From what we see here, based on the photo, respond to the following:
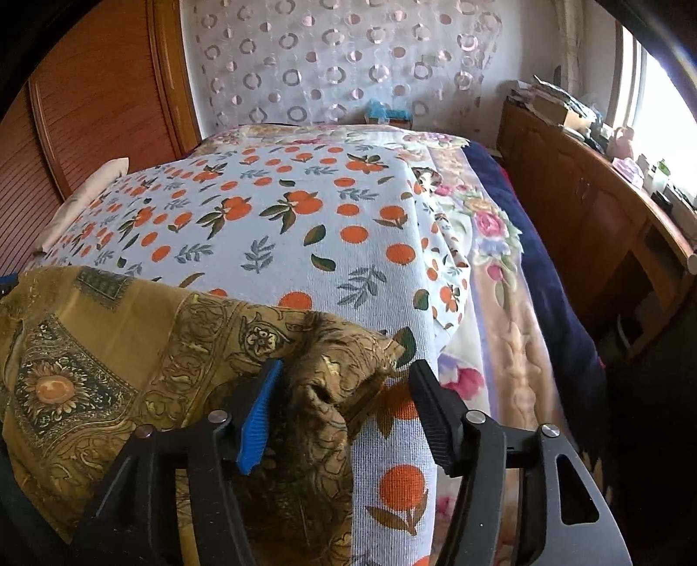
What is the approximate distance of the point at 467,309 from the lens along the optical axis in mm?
481

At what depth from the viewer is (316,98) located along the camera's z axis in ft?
5.074

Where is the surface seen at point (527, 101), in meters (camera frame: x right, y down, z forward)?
(1.124, -1.220, 1.053)

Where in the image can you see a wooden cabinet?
(588, 205)

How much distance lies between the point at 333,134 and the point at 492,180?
27.57 inches

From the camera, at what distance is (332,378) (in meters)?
0.095

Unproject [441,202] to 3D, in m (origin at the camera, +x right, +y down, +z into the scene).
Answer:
(0.247, -0.251, 0.650)

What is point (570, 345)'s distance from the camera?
404mm

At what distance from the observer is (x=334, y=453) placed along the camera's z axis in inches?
3.24

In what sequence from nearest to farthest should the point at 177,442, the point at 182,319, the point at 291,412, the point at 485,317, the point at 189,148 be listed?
the point at 177,442 < the point at 291,412 < the point at 182,319 < the point at 485,317 < the point at 189,148

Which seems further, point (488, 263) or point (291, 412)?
point (488, 263)

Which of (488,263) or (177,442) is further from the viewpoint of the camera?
(488,263)

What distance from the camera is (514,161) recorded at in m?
1.365

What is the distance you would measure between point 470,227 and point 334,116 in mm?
1602

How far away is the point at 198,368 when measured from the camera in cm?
11.5

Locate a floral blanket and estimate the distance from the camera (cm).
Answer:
(492, 270), 53.6 cm

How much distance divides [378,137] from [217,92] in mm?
1550

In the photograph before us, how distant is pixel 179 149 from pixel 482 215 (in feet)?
4.577

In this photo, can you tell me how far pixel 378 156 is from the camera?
0.814 ft
